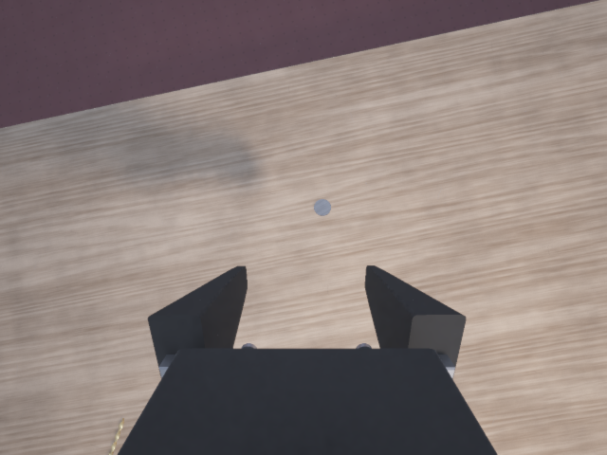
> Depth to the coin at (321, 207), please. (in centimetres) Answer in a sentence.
The camera sees the coin at (321, 207) at a depth of 33.1 cm.
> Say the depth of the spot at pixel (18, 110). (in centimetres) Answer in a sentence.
The distance between the lens and the spot at pixel (18, 110) is 125.6 cm.
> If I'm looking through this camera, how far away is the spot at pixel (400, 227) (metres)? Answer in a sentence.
The estimated depth of the spot at pixel (400, 227) from the camera is 0.325 m.
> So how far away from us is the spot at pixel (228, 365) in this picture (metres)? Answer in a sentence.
The camera sees the spot at pixel (228, 365) at a depth of 0.071 m.
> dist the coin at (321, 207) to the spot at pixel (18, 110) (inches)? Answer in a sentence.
The straight-line distance between the coin at (321, 207) and the spot at pixel (18, 110) is 66.6 in.
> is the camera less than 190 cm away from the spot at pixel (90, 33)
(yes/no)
Yes.
